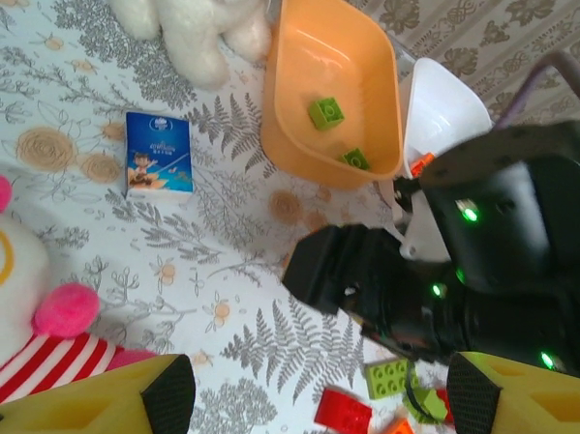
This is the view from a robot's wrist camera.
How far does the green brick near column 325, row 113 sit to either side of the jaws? 1.2 cm right
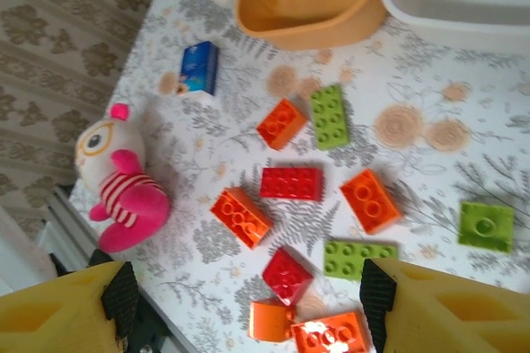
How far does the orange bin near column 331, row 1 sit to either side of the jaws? 9.8 cm right
